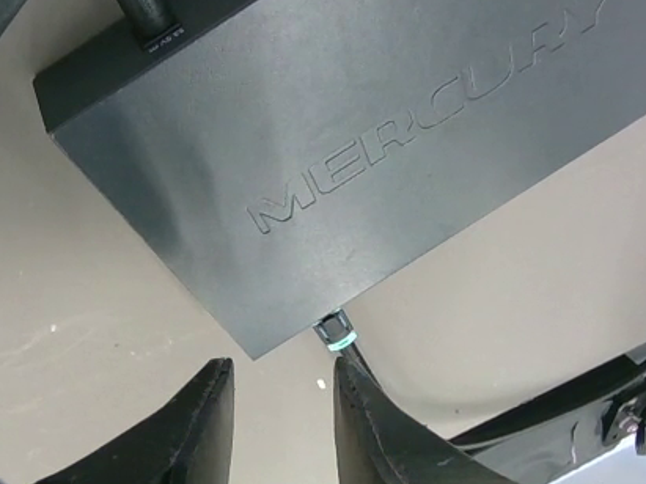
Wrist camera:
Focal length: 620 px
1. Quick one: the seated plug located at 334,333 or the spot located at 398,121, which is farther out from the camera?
That's the seated plug.
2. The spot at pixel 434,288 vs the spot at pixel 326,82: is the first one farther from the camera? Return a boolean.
True
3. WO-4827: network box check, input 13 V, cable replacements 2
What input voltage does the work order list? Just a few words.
13 V
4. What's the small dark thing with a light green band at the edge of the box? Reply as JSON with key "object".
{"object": "cable connector"}
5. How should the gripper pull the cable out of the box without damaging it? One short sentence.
Grip the connector body rather than the cable and pull it straight out.
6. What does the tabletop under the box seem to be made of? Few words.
Hard, smooth material, maybe laminate
